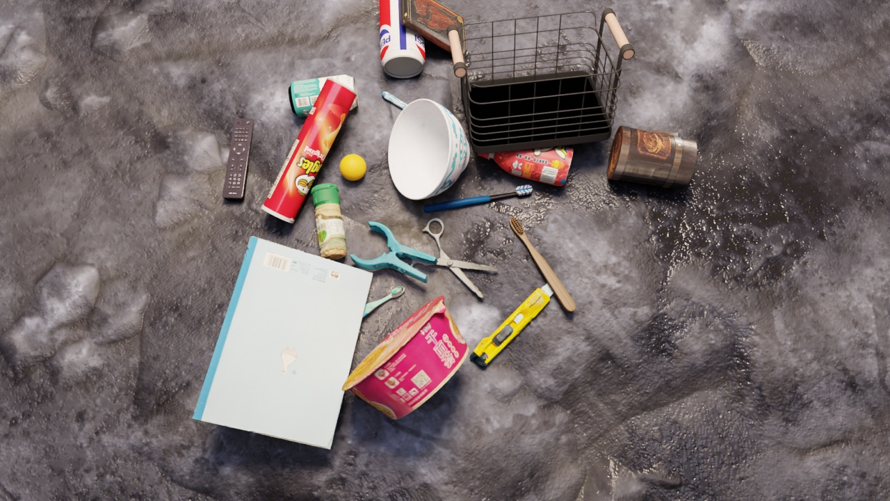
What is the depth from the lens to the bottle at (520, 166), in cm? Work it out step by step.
Edge pixels: (478, 155), (572, 155)
Real span across the view ≈ 14.1 cm
Span in the image = 572 − 478 = 94 px
Focal length ≈ 640 px
Depth = focal length × real span / span in the image = 640 × 14.1 / 94 = 96.0 cm
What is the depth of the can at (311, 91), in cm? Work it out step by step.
Edge pixels: (289, 101), (356, 90)
Real span across the view ≈ 10.5 cm
Span in the image = √((356 − 289)² + (101 − 90)²) = 68 px
Depth = focal length × real span / span in the image = 640 × 10.5 / 68 = 98.8 cm
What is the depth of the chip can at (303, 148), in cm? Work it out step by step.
Edge pixels: (349, 77), (276, 217)
Real span across the view ≈ 23.5 cm
Span in the image = √((349 − 276)² + (217 − 77)²) = 158 px
Depth = focal length × real span / span in the image = 640 × 23.5 / 158 = 95.2 cm
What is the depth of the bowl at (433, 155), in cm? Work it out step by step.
Edge pixels: (426, 98), (426, 198)
Real span across the view ≈ 14.8 cm
Span in the image = 198 − 98 = 100 px
Depth = focal length × real span / span in the image = 640 × 14.8 / 100 = 94.7 cm
